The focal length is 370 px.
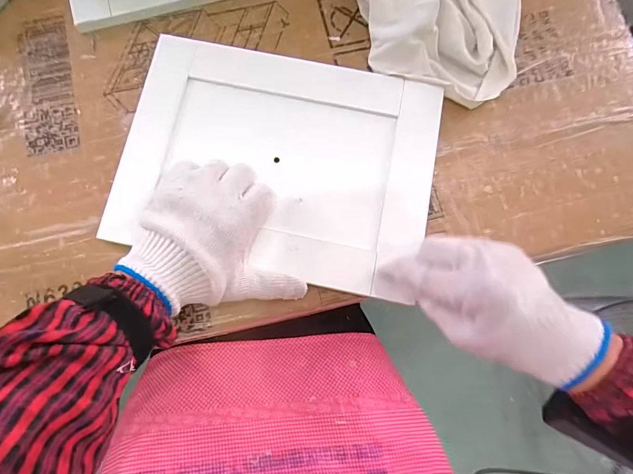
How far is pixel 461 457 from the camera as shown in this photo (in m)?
1.024

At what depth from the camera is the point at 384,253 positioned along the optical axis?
13.29 inches

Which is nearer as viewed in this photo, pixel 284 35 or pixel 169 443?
pixel 169 443

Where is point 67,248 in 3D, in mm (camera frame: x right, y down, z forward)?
(-230, 10, 315)

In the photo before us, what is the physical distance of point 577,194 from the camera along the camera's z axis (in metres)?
0.382

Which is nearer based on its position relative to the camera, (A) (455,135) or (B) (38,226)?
(B) (38,226)

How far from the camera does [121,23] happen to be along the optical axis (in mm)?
359

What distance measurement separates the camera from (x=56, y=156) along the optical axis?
32.8 centimetres

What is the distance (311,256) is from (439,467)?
0.872ft

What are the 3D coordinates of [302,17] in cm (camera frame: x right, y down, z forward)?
(-1.7, -22.9, 38.4)

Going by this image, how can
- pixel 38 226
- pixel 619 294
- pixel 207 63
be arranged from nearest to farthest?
pixel 38 226
pixel 207 63
pixel 619 294

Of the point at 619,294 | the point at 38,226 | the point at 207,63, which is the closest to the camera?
the point at 38,226

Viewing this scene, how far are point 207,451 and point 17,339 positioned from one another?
0.234 m

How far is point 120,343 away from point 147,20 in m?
0.328

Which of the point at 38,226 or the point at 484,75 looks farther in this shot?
the point at 484,75

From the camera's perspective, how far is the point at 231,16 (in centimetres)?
37.5

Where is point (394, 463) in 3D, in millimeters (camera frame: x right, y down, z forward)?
(74, 223, 373)

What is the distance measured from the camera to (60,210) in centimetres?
31.9

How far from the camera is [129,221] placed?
0.310 m

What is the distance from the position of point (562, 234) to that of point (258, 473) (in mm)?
366

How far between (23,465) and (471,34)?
46.9cm

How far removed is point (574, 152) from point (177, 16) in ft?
1.376

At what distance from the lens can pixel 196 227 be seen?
27.8 cm
